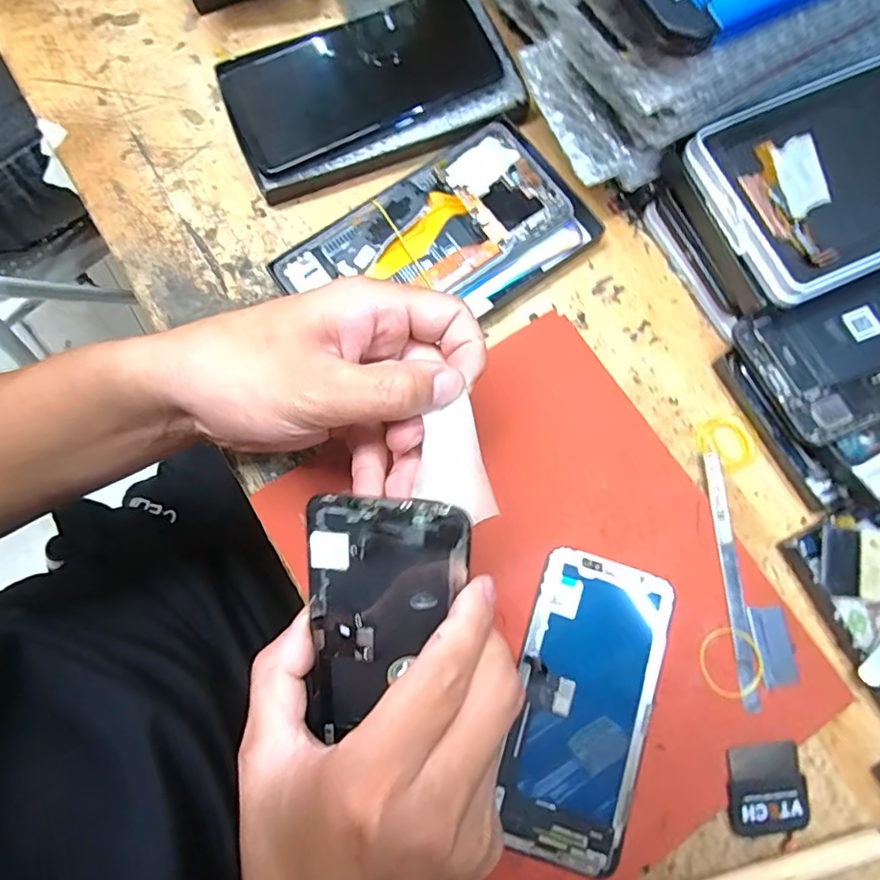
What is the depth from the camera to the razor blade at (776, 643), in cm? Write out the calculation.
Edge pixels: (764, 607), (784, 686)
Physical size across the line of sight ≈ 4.2 cm
Apparent size = sqrt((784 - 764)^2 + (686 - 607)^2) = 81 px
Focal length ≈ 550 px
Depth = focal length * physical size / apparent size = 550 * 4.2 / 81 = 28.5 cm
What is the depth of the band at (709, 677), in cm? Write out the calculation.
Edge pixels: (727, 626), (727, 699)
Physical size across the line of sight ≈ 3.7 cm
Apparent size = 699 - 626 = 73 px
Depth = focal length * physical size / apparent size = 550 * 3.7 / 73 = 27.9 cm
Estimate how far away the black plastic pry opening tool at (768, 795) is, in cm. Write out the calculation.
Edge pixels: (767, 743), (767, 835)
Physical size across the line of sight ≈ 4.4 cm
Apparent size = 835 - 743 = 92 px
Depth = focal length * physical size / apparent size = 550 * 4.4 / 92 = 26.3 cm
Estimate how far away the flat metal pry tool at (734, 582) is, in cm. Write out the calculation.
Edge pixels: (713, 452), (754, 713)
Physical size across the line of sight ≈ 13.6 cm
Apparent size = sqrt((754 - 713)^2 + (713 - 452)^2) = 264 px
Depth = focal length * physical size / apparent size = 550 * 13.6 / 264 = 28.3 cm
